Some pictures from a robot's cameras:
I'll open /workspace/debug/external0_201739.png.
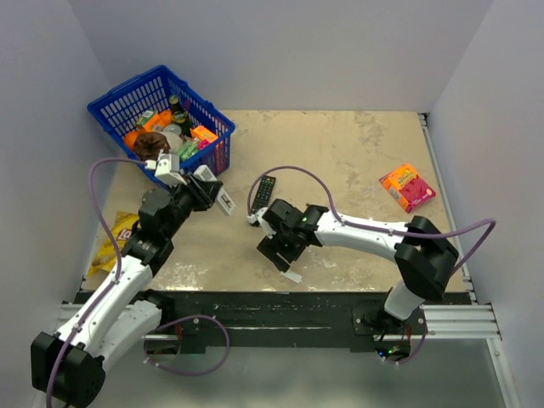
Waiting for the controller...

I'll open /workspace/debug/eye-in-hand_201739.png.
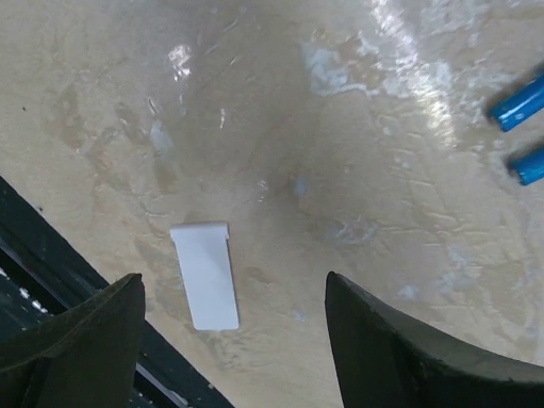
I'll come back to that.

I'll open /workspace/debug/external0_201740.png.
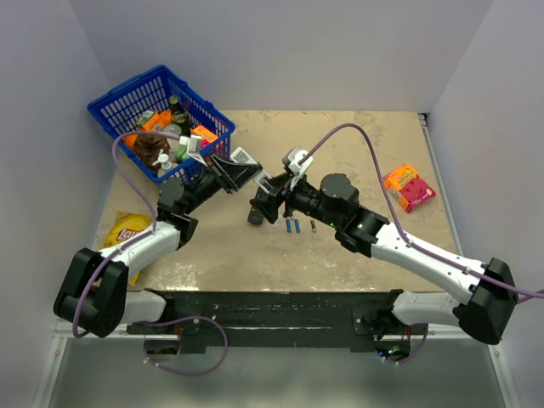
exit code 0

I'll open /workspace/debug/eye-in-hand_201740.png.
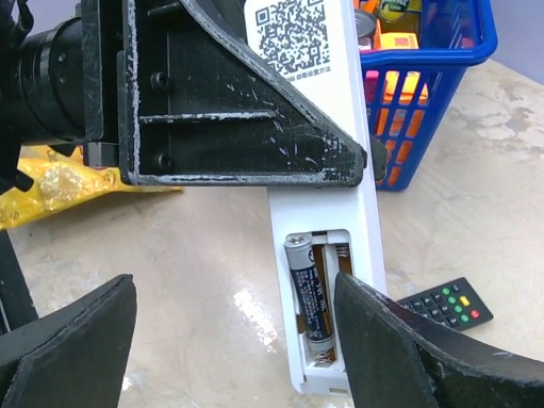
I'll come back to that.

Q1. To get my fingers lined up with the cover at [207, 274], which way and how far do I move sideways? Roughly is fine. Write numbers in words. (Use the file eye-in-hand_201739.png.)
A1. left fourteen millimetres

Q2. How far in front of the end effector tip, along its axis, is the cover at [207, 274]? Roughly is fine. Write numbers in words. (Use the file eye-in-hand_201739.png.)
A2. thirty-two millimetres

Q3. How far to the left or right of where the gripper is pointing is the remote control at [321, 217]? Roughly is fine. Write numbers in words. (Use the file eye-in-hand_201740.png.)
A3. right thirty millimetres

